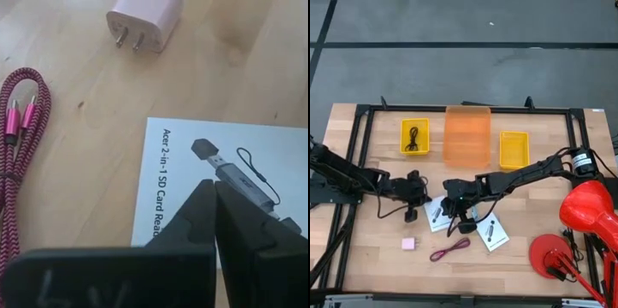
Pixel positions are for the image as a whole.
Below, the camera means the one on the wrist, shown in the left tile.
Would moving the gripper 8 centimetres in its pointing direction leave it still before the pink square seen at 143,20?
yes
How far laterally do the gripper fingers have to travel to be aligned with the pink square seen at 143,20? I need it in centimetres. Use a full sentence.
The lateral offset of the pink square seen at 143,20 from the gripper fingertips is 4.1 centimetres to the left.
